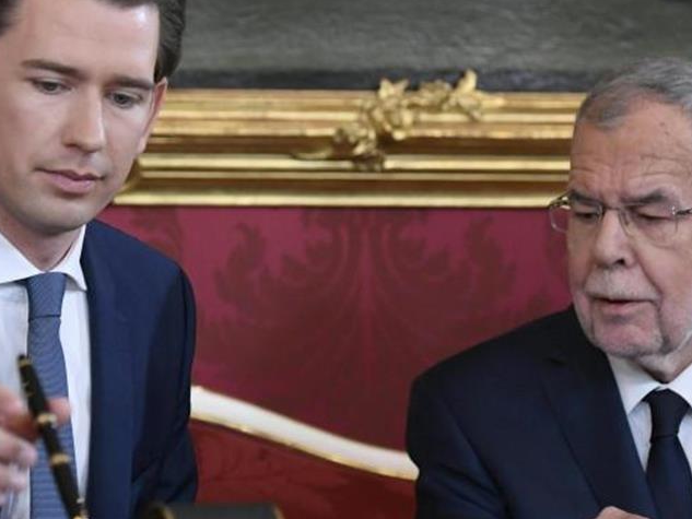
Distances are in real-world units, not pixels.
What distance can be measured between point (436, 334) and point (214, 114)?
66 centimetres

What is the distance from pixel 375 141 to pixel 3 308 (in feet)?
6.36

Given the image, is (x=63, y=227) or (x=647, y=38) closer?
(x=63, y=227)

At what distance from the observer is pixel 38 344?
6365mm

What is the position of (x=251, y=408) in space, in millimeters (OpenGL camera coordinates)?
(-173, -273, -8252)

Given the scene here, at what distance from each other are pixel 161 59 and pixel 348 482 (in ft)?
5.87

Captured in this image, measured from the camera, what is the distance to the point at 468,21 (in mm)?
8372

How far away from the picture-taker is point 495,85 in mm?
8373

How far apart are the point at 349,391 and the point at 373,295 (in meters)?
0.19

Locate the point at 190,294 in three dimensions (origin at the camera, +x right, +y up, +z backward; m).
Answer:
(-0.25, -0.06, -7.10)

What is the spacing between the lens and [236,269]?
8.36 meters

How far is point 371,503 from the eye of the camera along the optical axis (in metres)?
8.27

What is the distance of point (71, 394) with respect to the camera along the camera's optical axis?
645 centimetres

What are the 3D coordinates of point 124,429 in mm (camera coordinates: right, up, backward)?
(-317, -244, -6408)

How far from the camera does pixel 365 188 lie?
837cm

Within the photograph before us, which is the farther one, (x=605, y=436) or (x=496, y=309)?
(x=496, y=309)

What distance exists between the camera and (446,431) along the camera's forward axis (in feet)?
22.5

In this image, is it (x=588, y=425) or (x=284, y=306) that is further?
(x=284, y=306)

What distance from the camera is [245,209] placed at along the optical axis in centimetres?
834

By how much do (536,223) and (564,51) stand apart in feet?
1.10

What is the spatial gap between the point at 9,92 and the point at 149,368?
1.81 feet
